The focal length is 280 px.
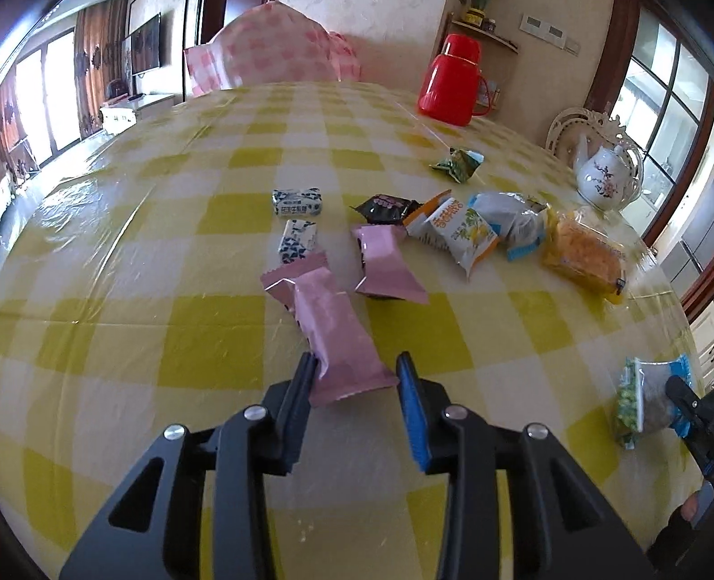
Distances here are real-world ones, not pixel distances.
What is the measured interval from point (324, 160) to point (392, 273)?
0.197 m

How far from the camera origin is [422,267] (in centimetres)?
19.0

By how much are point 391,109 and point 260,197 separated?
18.54 inches

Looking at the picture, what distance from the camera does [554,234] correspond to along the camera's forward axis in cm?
21.6

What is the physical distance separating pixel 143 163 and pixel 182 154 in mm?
56

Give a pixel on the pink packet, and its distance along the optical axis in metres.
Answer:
(334, 337), 0.119 metres

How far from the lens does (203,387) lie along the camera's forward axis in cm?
11.1

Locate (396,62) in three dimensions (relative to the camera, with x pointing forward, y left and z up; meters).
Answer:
(0.930, -0.178, 1.027)

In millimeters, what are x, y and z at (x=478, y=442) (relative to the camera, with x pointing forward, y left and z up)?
(61, -32, -41)

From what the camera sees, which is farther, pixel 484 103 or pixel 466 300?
pixel 484 103

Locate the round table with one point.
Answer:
(147, 231)

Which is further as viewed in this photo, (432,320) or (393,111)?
(393,111)

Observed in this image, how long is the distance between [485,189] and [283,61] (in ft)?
3.361

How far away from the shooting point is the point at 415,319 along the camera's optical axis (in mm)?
159

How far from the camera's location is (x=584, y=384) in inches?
5.71

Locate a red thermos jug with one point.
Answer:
[453,84]

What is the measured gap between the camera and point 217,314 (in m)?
0.138

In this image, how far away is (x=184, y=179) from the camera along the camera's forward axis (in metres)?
0.220

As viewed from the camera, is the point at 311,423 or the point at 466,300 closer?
the point at 311,423

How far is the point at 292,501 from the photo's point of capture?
0.286ft
